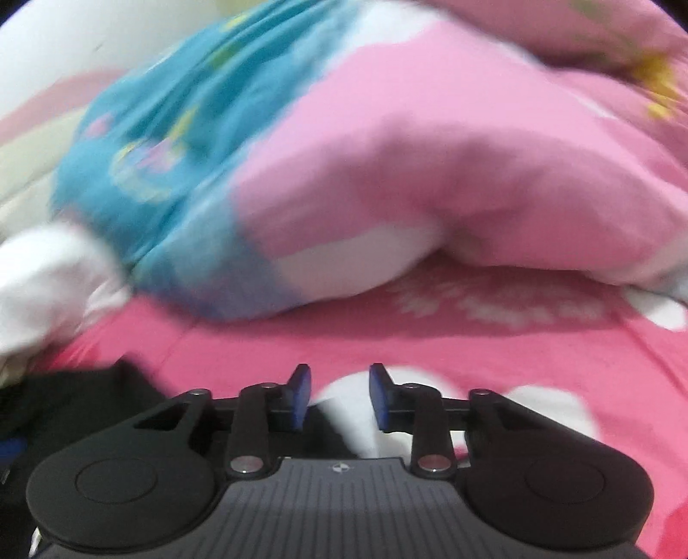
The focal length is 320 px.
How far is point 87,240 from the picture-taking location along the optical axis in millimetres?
289

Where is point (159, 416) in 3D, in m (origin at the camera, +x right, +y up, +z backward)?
(-0.051, -0.033, -0.072)

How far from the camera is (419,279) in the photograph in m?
0.240

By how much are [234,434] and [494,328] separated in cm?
17.9

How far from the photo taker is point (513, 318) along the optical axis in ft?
0.651

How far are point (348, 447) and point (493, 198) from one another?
6.00 inches

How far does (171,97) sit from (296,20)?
0.691 feet

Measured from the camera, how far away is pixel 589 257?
0.168 m

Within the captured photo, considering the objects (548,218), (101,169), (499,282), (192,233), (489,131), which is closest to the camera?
(489,131)

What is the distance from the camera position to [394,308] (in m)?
0.226

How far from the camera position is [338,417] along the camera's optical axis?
0.168 metres

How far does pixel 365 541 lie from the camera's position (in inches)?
1.47

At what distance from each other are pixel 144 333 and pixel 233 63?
1.099 feet

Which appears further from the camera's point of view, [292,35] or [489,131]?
[292,35]

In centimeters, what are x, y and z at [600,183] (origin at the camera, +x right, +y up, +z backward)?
(14.0, 6.1, -13.0)

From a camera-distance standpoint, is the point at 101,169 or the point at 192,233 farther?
the point at 101,169

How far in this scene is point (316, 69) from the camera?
9.06 inches
